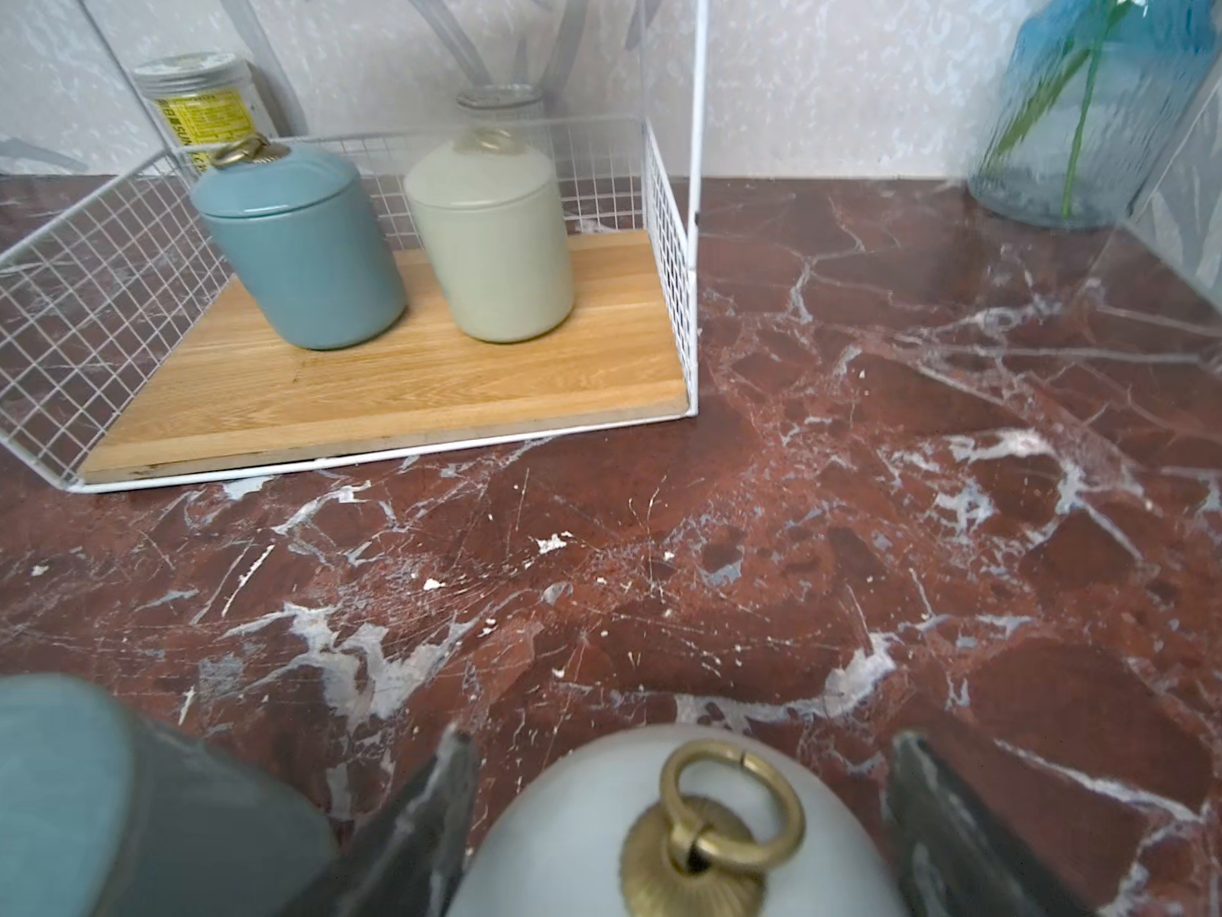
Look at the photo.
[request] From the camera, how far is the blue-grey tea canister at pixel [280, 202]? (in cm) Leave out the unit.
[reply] 24.3
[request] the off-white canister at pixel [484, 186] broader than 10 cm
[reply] No.
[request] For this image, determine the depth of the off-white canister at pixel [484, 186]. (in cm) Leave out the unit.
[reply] 24.1
